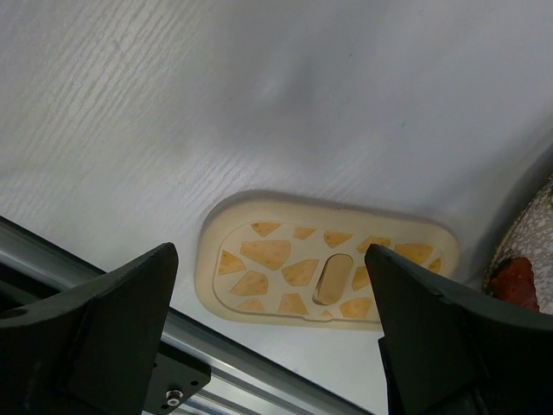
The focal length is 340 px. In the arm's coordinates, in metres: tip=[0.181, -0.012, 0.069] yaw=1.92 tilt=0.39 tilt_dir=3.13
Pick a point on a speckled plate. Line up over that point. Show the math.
Speckled plate: at (529, 238)
Where the gripper would land: (260, 194)
Error right in the picture ≈ 0.195 m
Error up in the picture ≈ -0.043 m
Picture right, in the arm's axes = (cos(yaw), sin(yaw)) = (cos(1.92), sin(1.92)) = (-0.342, 0.940)
Picture up, in the arm's axes = (-sin(yaw), cos(yaw)) = (-0.940, -0.342)
Move = error right · picture right + error up · picture up = 0.195 · (-0.342, 0.940) + (-0.043) · (-0.940, -0.342) = (-0.026, 0.198) m
New position = tip + move = (0.181, -0.012) + (-0.026, 0.198) = (0.155, 0.186) m
Length of the move = √((-0.026)² + 0.198²) = 0.200 m
Lined up before moving (within 0.02 m)? 0.200 ≥ 0.02, so no
